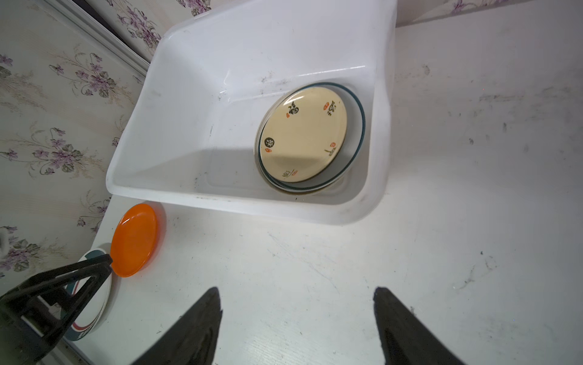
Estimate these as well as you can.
Which way and how far, horizontally and vertically, to line the fingers up with the cream plate at x=304, y=131?
16 millimetres right, then 7 millimetres up

how far is the cream plate at x=304, y=131 in front of gripper along the direction its pointing
269 millimetres

What's the remaining forward stroke to the large white rectangular plastic bin at x=231, y=58?
398 millimetres

